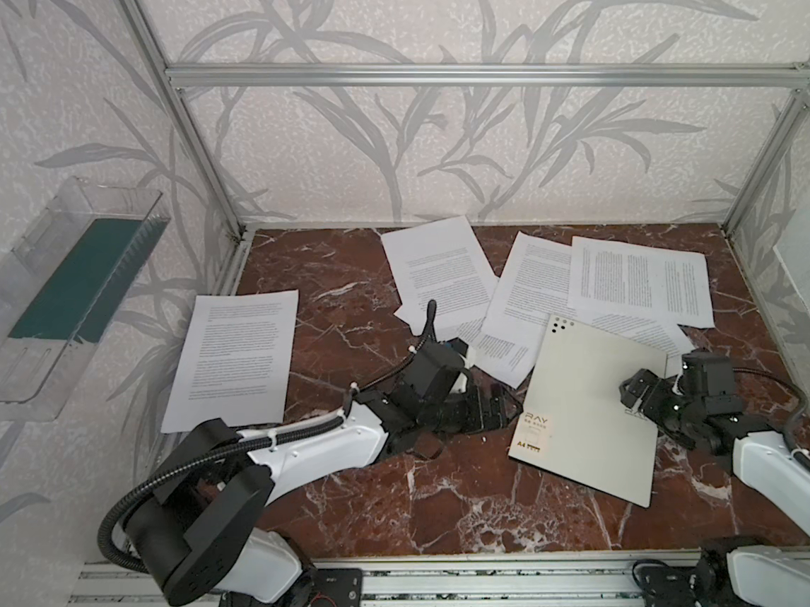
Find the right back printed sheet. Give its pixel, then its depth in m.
(671, 285), 1.138 m
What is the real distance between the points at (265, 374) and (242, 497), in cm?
58.6
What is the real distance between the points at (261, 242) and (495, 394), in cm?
73.1
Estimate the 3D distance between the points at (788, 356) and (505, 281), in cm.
60.1
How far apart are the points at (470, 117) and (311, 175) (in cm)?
38.1
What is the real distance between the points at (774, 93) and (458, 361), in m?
0.84
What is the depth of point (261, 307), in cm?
109.6
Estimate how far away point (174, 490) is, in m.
0.45
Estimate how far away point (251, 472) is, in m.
0.45
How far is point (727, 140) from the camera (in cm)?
111.1
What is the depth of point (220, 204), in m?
1.15
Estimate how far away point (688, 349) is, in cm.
103.2
